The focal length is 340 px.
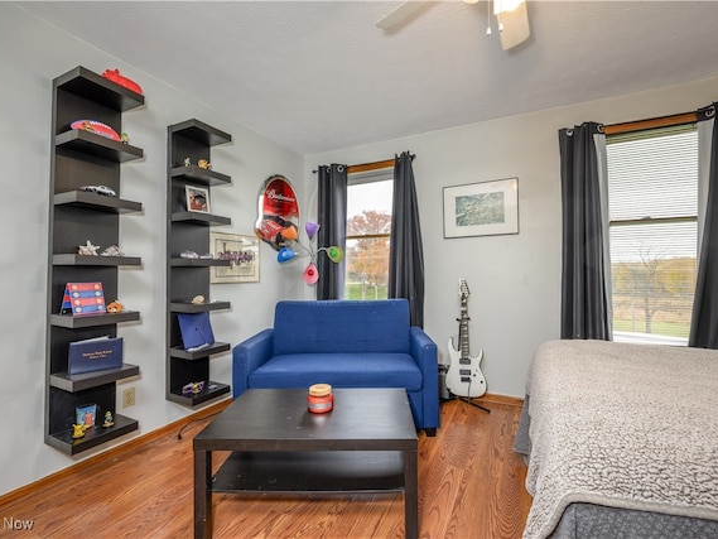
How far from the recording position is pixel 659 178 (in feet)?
7.96

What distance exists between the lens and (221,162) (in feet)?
9.21

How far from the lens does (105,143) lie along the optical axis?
176cm

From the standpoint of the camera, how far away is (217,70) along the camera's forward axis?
86.7 inches

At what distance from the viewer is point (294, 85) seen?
2369 mm

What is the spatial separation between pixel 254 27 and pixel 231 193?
1.38 metres

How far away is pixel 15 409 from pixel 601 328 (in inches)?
136

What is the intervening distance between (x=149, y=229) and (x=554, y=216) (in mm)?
2970

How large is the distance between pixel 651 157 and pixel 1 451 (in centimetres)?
422

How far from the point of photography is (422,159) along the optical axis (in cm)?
322

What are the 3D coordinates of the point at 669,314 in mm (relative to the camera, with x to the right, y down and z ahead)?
(2202, 322, 2367)

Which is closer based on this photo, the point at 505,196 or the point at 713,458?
the point at 713,458

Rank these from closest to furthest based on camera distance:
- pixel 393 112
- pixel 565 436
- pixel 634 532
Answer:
pixel 634 532
pixel 565 436
pixel 393 112

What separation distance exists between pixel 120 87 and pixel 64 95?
0.28 m

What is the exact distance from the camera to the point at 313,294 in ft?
12.1

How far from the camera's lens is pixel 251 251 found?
3107mm

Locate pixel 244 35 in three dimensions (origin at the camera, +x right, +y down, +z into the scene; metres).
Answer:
(-0.62, -1.26, 1.87)

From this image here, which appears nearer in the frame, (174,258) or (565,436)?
(565,436)

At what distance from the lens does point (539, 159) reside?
2747 mm

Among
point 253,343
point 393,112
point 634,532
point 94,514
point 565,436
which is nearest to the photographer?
point 634,532

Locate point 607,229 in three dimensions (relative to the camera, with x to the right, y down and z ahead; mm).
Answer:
(1833, -297, 2472)

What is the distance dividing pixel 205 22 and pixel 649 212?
3.11 meters

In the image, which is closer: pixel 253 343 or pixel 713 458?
pixel 713 458
